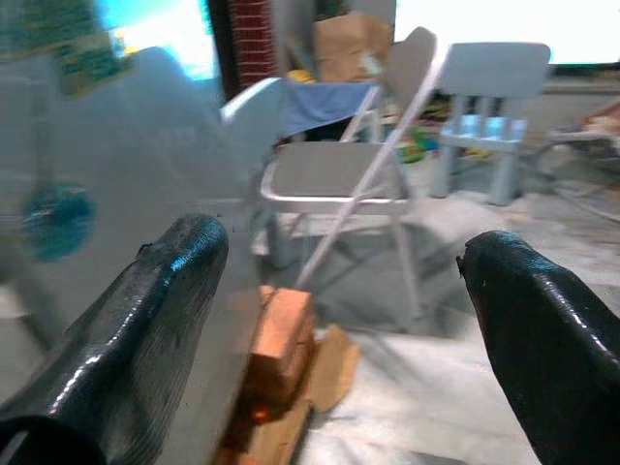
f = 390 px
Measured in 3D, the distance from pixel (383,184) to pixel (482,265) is 79cm.
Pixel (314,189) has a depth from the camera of 94cm.
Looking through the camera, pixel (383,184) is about 87cm away.
